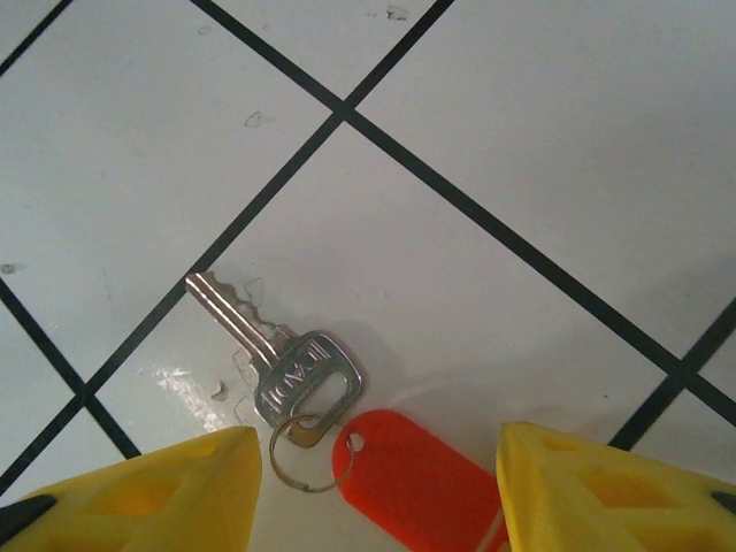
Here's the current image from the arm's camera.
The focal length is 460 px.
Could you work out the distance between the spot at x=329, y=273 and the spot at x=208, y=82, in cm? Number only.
6.7
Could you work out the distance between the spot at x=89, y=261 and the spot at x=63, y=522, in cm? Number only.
8.4
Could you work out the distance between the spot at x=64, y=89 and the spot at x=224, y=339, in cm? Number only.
9.6
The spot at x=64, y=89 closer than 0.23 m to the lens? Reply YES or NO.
YES.
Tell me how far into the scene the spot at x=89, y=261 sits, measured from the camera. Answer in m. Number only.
0.124
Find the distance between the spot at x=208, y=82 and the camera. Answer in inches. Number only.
5.1
